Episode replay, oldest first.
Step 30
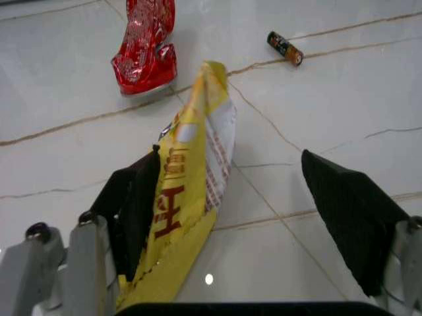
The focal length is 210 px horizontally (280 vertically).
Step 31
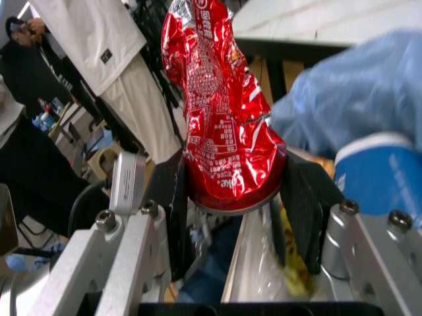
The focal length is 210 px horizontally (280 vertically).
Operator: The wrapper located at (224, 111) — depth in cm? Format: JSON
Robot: {"result_cm": 11.9}
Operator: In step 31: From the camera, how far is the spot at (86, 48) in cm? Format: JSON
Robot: {"result_cm": 89.5}
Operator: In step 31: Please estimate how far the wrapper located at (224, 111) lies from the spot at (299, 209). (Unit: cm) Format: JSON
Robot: {"result_cm": 5.6}
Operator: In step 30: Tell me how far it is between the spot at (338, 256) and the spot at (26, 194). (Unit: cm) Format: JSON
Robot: {"result_cm": 20.4}
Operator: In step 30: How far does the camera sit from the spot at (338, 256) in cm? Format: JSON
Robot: {"result_cm": 10.1}
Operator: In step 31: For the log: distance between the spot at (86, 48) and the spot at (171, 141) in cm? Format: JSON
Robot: {"result_cm": 50.7}
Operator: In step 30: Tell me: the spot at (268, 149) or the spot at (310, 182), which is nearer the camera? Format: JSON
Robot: {"result": "spot at (310, 182)"}
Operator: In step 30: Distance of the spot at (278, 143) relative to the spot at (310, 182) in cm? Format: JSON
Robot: {"result_cm": 3.2}
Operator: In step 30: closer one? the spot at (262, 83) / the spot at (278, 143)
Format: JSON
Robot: {"result": "spot at (278, 143)"}
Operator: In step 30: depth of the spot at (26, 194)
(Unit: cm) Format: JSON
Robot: {"result_cm": 15.4}
